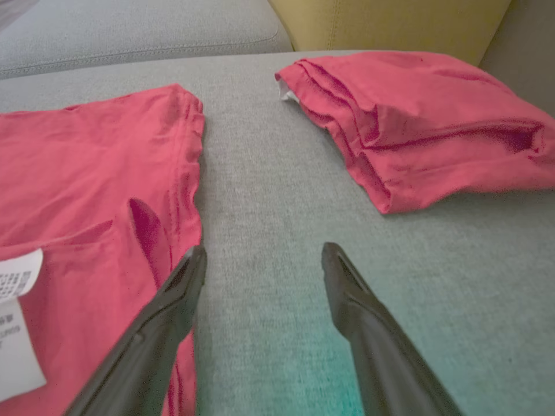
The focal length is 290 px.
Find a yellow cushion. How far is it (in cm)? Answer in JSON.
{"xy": [386, 22], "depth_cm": 39.7}
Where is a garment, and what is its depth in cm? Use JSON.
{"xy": [33, 173], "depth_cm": 16.7}
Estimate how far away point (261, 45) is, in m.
0.457
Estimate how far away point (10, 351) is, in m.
0.096
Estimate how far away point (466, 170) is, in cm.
14.6
